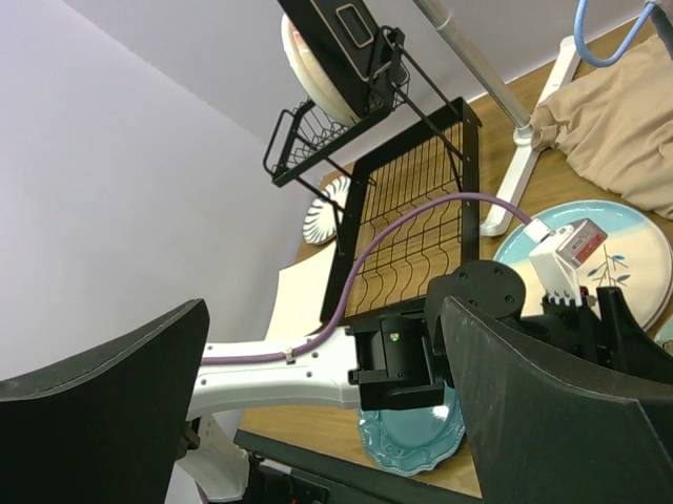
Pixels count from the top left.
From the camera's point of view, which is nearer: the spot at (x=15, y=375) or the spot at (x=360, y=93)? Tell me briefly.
The spot at (x=360, y=93) sits closer.

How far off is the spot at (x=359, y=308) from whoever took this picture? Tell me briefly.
760 mm.

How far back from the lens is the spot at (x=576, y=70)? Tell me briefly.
The camera is 664 mm from the spot at (x=576, y=70).

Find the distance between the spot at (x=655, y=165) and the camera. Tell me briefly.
I'd estimate 473 mm.

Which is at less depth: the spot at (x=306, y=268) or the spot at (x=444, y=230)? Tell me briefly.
Going with the spot at (x=444, y=230).

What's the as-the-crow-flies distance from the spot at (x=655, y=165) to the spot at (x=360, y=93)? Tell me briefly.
Just about 369 mm.

